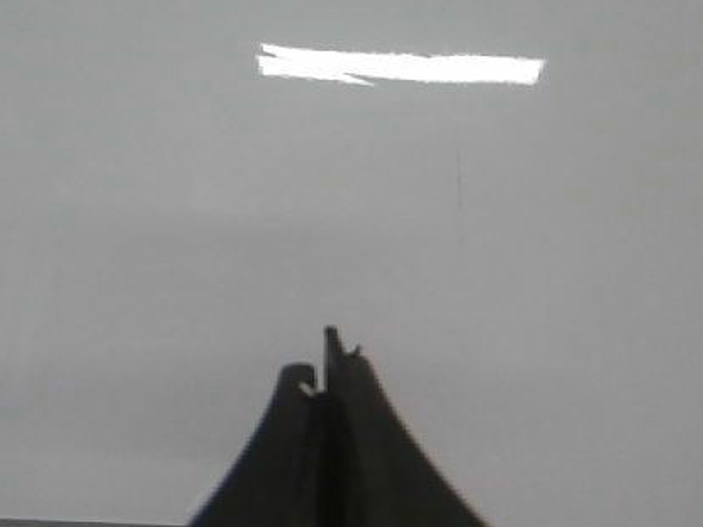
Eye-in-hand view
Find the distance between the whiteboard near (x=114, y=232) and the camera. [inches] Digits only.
14.3
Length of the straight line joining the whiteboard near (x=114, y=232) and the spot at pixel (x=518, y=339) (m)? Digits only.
0.184
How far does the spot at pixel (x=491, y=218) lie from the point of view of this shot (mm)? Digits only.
368
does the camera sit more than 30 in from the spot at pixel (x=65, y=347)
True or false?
false
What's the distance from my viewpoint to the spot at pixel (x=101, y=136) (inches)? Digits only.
14.0
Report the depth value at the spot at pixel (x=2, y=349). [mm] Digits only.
372
